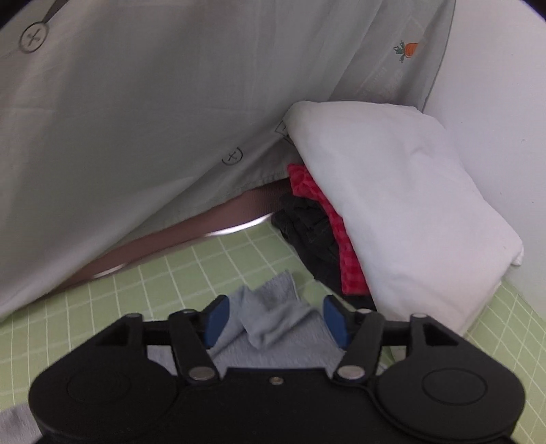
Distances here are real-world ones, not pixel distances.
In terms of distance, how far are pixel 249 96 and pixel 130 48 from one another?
141 millimetres

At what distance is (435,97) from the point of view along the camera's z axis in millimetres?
325

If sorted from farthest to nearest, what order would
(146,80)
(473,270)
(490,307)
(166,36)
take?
1. (490,307)
2. (473,270)
3. (146,80)
4. (166,36)

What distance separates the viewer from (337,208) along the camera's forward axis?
0.790 feet

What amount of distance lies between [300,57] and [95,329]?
1.261 ft

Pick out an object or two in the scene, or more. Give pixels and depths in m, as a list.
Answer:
- green grid mat (191, 267): 0.301 m
- white cloth (403, 205): 0.232 m
- grey carrot-print sheet (153, 119): 0.200 m
- grey garment (273, 308): 0.258 m

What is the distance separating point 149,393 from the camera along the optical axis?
0.045 meters

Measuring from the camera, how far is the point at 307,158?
0.911 ft

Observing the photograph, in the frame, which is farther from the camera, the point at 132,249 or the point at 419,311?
the point at 132,249

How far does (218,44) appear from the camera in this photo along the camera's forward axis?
0.175m

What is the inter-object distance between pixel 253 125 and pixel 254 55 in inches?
3.66

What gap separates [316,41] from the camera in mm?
226

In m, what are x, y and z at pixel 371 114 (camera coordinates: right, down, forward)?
(0.123, -0.162, 0.292)

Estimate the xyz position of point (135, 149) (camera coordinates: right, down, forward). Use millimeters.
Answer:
(-140, -87, 209)

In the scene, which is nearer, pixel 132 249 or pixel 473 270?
pixel 473 270

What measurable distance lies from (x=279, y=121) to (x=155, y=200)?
0.188 meters

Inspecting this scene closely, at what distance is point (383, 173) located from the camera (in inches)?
9.95

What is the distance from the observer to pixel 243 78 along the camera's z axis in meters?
0.221
